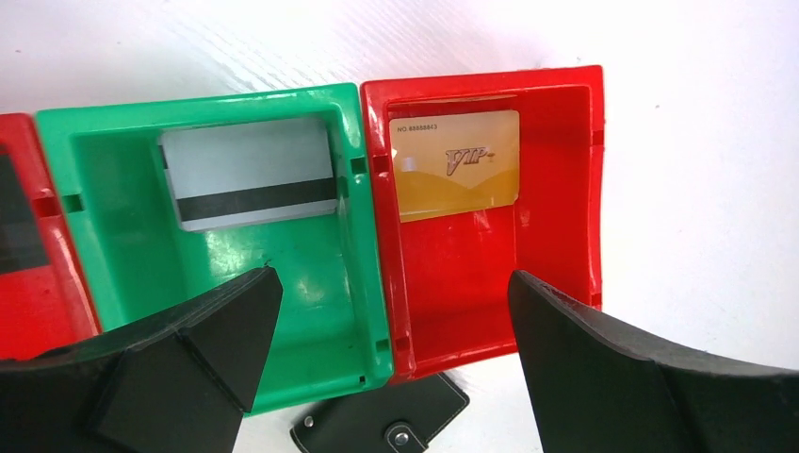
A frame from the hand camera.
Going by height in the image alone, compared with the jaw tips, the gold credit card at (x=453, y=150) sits higher.
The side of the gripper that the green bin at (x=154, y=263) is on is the left.
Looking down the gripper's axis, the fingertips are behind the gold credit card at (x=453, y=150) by 119 millimeters.
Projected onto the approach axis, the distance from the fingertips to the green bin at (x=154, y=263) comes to 35 millimeters.
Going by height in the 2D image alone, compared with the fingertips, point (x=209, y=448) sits lower.
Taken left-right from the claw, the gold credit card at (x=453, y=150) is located 34 millimeters right.
